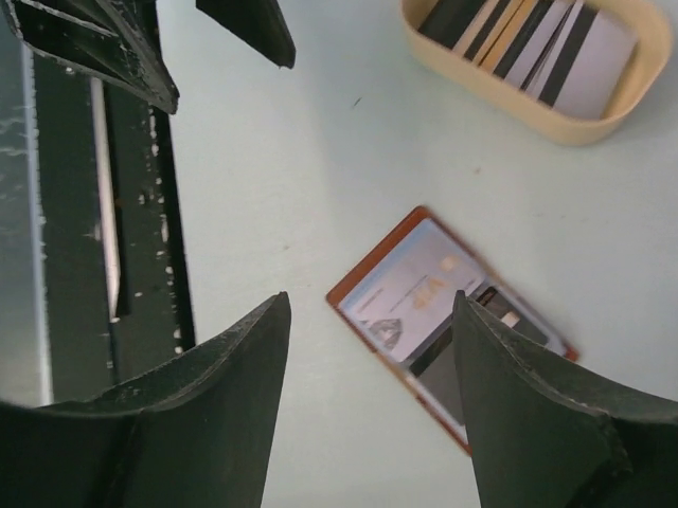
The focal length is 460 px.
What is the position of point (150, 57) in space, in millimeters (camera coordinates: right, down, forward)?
(-79, -83, 199)

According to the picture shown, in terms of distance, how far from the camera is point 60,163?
0.436 metres

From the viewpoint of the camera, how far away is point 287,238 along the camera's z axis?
0.374m

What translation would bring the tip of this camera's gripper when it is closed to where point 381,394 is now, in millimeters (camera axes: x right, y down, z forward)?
(22, 86, 185)

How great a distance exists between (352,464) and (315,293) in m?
0.128

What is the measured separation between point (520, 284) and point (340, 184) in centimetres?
15.9

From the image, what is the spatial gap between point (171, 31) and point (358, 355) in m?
0.347

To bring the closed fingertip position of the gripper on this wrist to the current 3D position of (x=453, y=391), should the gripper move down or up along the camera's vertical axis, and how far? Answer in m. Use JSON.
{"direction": "down", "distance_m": 0.077}

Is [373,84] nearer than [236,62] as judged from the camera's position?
Yes

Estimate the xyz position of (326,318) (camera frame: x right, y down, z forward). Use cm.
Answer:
(-0.9, 4.9, 35.5)

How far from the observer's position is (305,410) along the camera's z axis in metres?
0.347

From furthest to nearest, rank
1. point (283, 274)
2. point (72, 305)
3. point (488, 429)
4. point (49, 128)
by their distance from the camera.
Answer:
point (49, 128)
point (72, 305)
point (283, 274)
point (488, 429)

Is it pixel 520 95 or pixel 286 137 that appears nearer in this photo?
pixel 520 95

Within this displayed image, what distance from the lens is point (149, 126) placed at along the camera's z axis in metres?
0.424

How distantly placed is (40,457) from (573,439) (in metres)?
0.063

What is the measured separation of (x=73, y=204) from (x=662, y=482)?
470 millimetres

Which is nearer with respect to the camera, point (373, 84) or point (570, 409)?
point (570, 409)

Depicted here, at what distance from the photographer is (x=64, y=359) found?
0.398 metres

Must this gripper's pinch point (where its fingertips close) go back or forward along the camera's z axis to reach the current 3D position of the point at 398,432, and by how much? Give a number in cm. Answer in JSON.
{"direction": "forward", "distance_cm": 17.8}

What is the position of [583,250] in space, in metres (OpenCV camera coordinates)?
(0.177, -0.003, 0.316)

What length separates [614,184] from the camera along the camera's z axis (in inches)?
12.53

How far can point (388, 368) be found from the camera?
335 mm

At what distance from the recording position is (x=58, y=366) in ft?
1.306

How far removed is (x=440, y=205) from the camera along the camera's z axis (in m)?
0.348

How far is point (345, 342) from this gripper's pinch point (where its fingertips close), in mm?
205

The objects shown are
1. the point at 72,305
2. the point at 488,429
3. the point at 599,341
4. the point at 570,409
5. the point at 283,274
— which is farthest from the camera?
the point at 72,305

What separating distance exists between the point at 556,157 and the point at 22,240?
46.3cm
